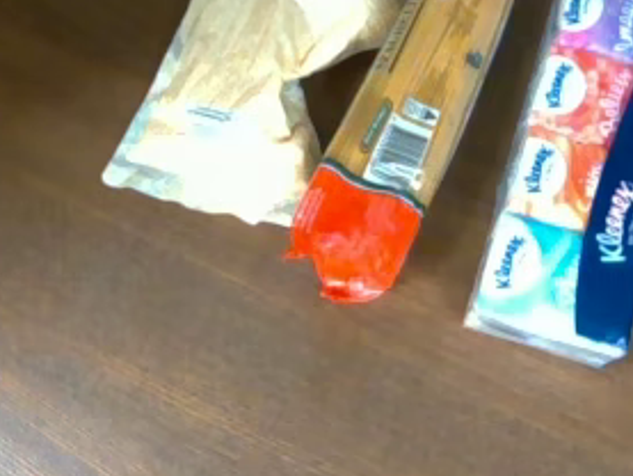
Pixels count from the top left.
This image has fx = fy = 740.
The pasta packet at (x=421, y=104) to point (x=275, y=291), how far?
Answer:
13.8 centimetres
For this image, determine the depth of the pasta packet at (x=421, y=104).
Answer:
42.4 centimetres
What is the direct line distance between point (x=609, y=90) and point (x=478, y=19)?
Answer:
9.1 centimetres
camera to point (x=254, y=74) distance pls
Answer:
45.3 centimetres
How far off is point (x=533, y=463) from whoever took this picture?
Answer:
39.2 centimetres
